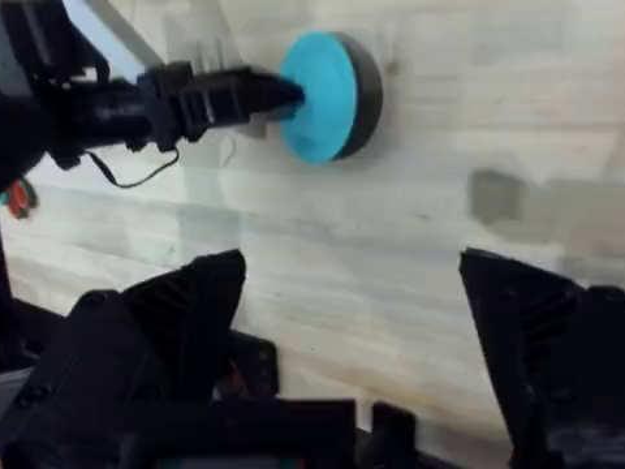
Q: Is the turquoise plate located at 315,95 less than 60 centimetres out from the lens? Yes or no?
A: yes
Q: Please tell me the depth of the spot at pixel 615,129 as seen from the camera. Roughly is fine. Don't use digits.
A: thirty-one centimetres
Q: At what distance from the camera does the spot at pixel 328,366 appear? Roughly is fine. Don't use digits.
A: fifty-one centimetres
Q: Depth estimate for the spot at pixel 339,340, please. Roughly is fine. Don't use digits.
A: fifty centimetres
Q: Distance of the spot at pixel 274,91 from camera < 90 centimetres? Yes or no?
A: yes
